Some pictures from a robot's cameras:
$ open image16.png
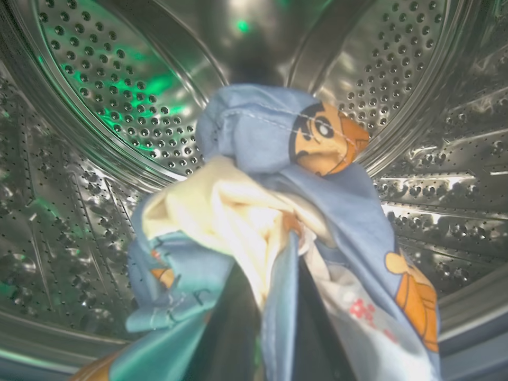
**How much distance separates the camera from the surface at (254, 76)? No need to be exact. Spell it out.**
Thirty-two centimetres.

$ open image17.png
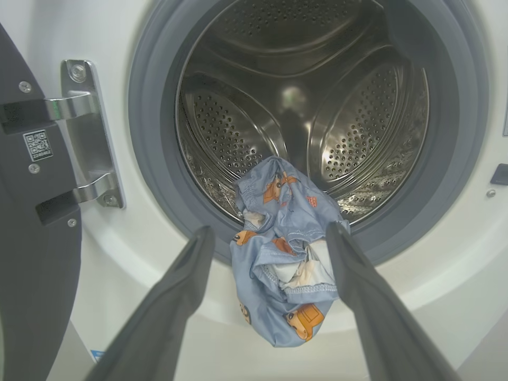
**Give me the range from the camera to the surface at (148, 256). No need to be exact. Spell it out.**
Thirty-one centimetres.

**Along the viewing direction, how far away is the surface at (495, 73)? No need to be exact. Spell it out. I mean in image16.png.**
Twenty-five centimetres.

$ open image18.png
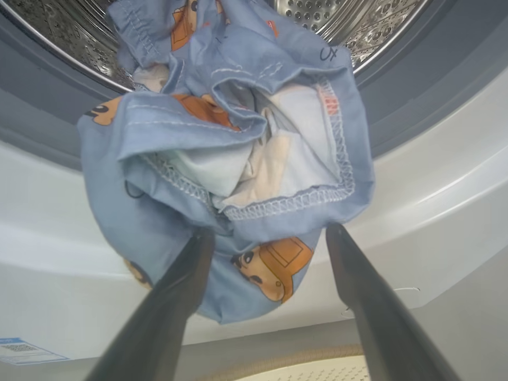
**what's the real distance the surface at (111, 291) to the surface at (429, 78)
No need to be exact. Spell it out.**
Twenty-eight centimetres.

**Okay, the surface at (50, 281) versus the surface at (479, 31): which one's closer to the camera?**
The surface at (479, 31).

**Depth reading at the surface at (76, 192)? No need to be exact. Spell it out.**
Sixteen centimetres.

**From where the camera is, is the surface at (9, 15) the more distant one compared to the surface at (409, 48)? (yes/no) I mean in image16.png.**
No.

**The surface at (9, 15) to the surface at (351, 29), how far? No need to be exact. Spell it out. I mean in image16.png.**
Thirty-five centimetres.

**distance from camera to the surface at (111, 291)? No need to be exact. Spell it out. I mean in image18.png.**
Twenty centimetres.

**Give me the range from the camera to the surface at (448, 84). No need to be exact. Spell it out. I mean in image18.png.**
Sixteen centimetres.

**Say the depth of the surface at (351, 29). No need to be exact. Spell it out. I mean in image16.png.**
Twenty-nine centimetres.

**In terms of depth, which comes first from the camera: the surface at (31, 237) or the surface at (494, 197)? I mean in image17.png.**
The surface at (31, 237).

